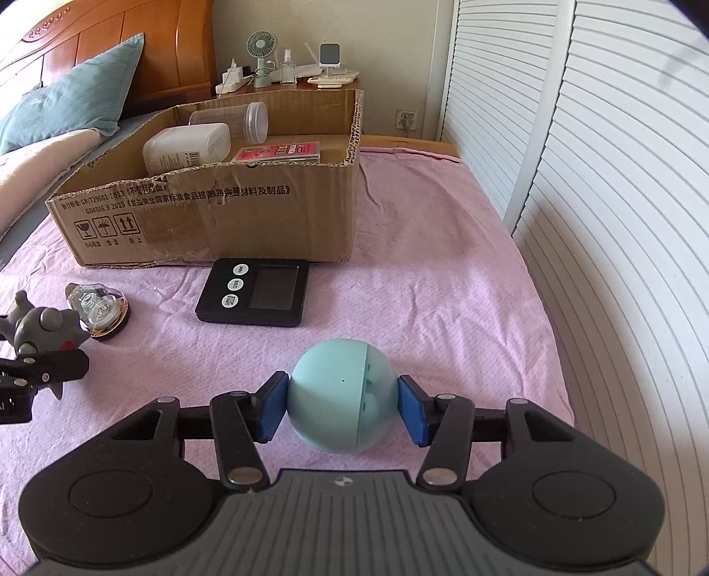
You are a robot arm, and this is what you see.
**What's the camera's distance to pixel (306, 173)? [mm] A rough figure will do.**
173

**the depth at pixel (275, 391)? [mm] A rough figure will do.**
112

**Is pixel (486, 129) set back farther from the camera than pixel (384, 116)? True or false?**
false

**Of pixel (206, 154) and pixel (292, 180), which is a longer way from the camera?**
pixel (206, 154)

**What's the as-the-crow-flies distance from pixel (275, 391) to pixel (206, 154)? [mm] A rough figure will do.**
277

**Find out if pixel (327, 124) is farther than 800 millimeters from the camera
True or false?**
false

